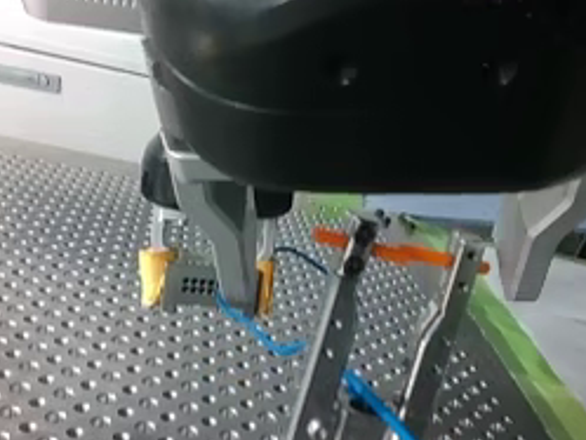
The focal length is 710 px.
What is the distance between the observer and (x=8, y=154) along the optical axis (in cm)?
70.4

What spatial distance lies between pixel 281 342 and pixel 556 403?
0.186 m

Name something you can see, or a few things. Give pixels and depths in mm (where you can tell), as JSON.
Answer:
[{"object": "connector", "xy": [196, 285], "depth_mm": 355}, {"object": "blue cable", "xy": [257, 332]}]

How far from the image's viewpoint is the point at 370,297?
560 mm

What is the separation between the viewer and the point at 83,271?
0.489 metres

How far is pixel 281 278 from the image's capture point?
0.554 m

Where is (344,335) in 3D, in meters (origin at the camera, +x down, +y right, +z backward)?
(0.025, 0.011, -0.153)

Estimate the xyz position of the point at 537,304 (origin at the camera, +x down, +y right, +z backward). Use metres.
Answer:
(0.079, 0.227, -0.652)

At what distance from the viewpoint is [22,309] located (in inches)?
16.64

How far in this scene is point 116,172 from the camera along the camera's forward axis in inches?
28.47

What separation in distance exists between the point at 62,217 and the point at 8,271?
118 mm

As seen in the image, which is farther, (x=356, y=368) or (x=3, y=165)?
(x=3, y=165)

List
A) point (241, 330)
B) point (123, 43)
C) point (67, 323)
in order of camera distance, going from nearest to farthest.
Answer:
point (67, 323)
point (241, 330)
point (123, 43)

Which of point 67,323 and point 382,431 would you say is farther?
point 67,323

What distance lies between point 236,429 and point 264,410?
0.086ft

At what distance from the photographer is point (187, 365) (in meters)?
0.403

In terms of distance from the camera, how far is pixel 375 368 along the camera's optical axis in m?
0.448

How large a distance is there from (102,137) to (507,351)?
35.27 inches
